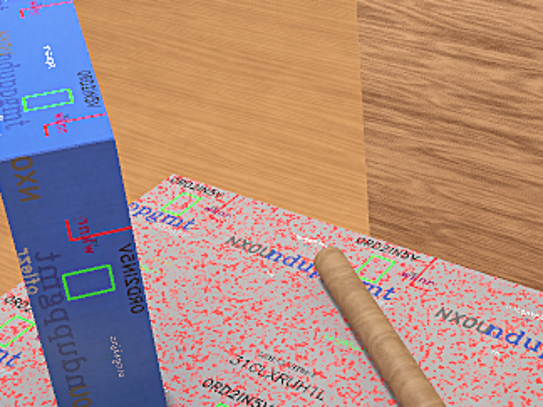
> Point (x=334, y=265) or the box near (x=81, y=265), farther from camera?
point (x=334, y=265)
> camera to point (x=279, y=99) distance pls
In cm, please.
about 263.4 cm
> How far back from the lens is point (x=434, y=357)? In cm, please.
about 80.7 cm
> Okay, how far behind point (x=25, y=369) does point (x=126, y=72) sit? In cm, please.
about 197.6 cm
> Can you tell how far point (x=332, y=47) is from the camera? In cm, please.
about 283.9 cm
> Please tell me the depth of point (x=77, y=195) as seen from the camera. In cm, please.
about 55.9 cm
